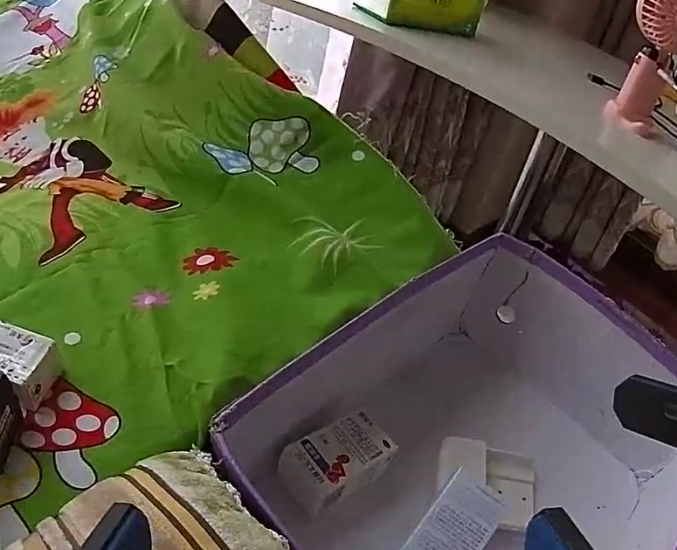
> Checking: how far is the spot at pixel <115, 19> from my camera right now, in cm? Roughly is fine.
49 centimetres.
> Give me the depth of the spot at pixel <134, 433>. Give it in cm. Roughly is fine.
25 centimetres.
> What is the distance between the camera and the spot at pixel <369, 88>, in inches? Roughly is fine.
41 inches.
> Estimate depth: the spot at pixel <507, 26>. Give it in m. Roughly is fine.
0.81 metres.
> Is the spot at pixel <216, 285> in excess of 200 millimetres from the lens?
Yes.
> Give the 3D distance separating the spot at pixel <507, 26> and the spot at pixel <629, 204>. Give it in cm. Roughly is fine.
78 centimetres.
